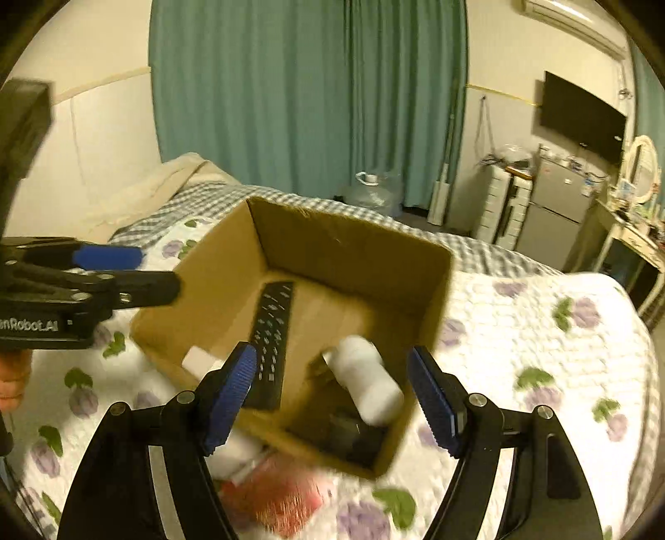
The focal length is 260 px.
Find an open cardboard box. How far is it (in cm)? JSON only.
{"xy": [353, 249], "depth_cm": 25.2}
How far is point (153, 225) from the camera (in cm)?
43.4
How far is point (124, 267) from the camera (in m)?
0.14
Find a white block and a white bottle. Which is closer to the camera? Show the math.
White block: at (199, 359), depth ~ 20.2 cm
White bottle: at (368, 384), depth ~ 15.9 cm
Comparison: 15.9 < 20.2
Answer: white bottle
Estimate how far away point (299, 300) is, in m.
0.30
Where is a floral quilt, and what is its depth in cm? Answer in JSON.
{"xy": [540, 332], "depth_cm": 21.9}
